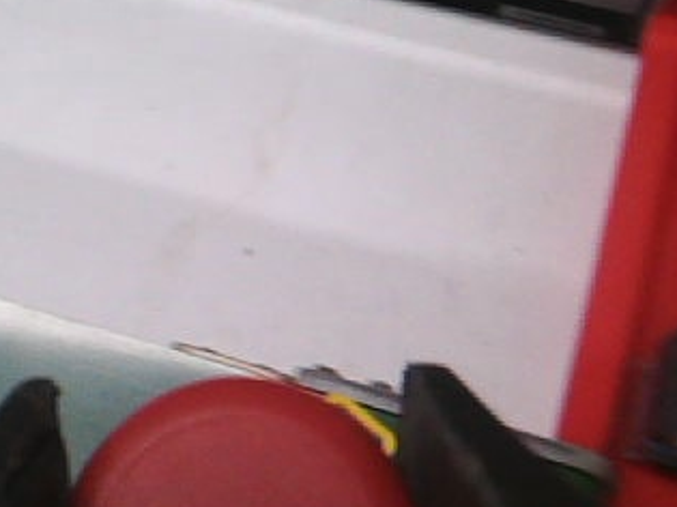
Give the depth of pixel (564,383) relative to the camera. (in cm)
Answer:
34.1 centimetres
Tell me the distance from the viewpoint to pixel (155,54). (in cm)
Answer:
38.8 centimetres
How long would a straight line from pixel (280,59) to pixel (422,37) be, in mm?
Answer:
53 millimetres
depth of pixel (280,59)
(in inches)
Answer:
15.3 inches
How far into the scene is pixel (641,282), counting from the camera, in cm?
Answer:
32.7 centimetres
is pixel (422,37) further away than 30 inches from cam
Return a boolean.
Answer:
false
